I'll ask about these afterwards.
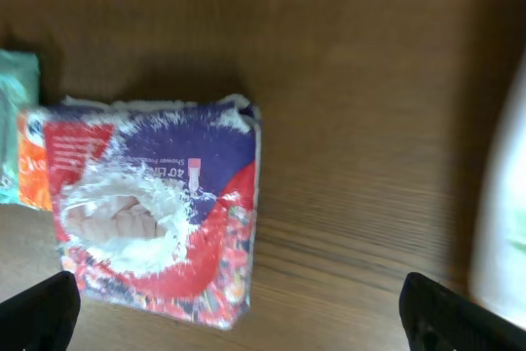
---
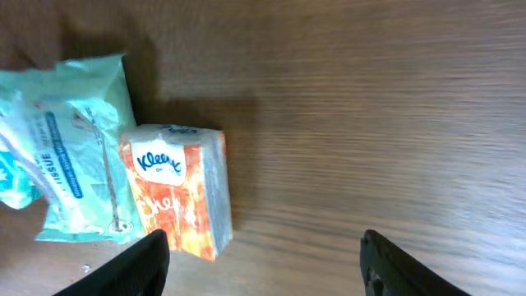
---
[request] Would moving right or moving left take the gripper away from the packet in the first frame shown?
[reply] right
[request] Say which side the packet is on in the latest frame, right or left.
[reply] left
